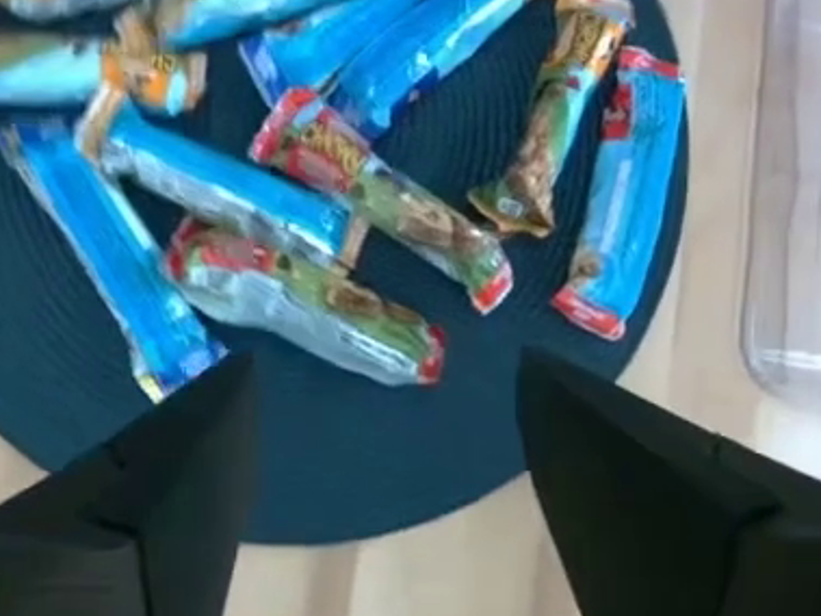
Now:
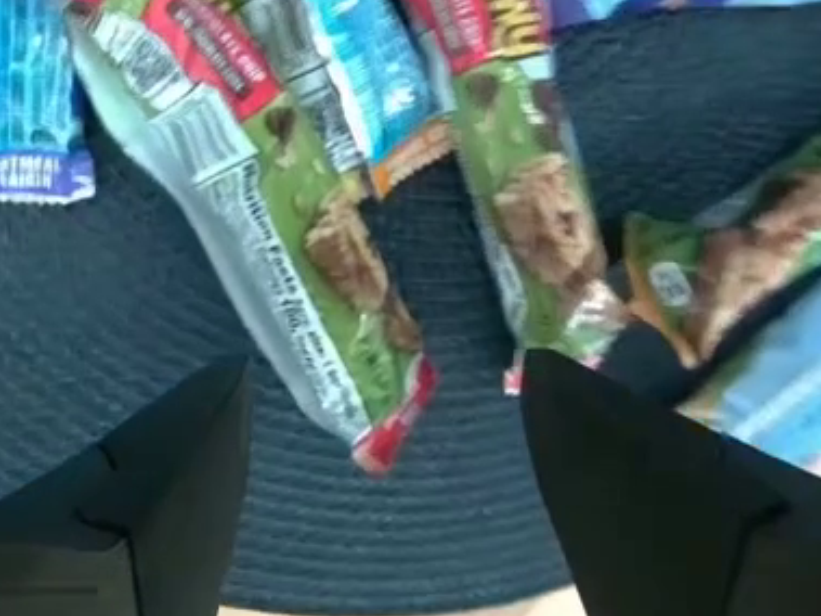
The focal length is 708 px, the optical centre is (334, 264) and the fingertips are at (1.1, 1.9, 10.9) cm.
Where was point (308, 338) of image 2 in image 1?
[361, 344]
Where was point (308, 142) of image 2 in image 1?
[301, 263]
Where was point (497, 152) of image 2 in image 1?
[382, 210]
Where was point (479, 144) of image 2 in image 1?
[374, 212]
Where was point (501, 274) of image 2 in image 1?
[430, 259]
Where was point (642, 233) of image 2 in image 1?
[481, 195]
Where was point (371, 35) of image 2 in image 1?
[297, 204]
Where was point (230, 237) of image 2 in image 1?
[297, 326]
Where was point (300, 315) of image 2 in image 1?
[349, 337]
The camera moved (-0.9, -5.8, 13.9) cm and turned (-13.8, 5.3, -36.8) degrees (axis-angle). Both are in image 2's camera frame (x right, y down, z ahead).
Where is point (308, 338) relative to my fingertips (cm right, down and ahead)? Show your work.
Same point in image 1: (361, 344)
Lens distortion: small
Without the rotation = (361, 344) rotated by (13.8, -5.3, 36.8) degrees = (299, 164)
Parallax in y = 164 - 338 = -174 px
Pixels from centre = 164 - 264 = -100 px
Depth = (focal length × move down - pixels from centre × move ahead) / parallax = (708 × (-5.8) - (-100) × 13.9) / (-174) = (-4106.4 - (-1390)) / (-174) = -2716.4 / (-174) = 15.6 cm
Right of the camera = (x - centre x) × depth / focal length = (308 - 334) × 15.6 / 708 = -0.6 cm
Down from the camera = (y - centre y) × depth / focal length = (338 - 264) × 15.6 / 708 = 1.6 cm
From the fingertips = (right, down, depth) - fingertips = (-0.6, 1.6, 15.6) - (1.1, 1.9, 10.9) = (-1.7, -0.3, 4.7) cm
Would the fingertips close on that exact spot? no
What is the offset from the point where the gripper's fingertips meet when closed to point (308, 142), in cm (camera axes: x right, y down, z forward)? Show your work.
Same point in image 1: (301, 263)
Lens distortion: small
Without the rotation = (301, 263) rotated by (13.8, -5.3, 36.8) degrees = (299, 58)
Parallax in y = 58 - 142 = -84 px
Pixels from centre = 58 - 264 = -206 px
Depth = (focal length × move down - pixels from centre × move ahead) / parallax = (708 × (-5.8) - (-206) × 13.9) / (-84) = (-4106.4 - (-2863.4)) / (-84) = -1243 / (-84) = 14.8 cm
Right of the camera = (x - centre x) × depth / focal length = (308 - 334) × 14.8 / 708 = -0.5 cm
Down from the camera = (y - centre y) × depth / focal length = (142 - 264) × 14.8 / 708 = -2.6 cm
From the fingertips = (right, down, depth) - fingertips = (-0.5, -2.6, 14.8) - (1.1, 1.9, 10.9) = (-1.6, -4.5, 3.9) cm
Would the fingertips close on that exact spot? no
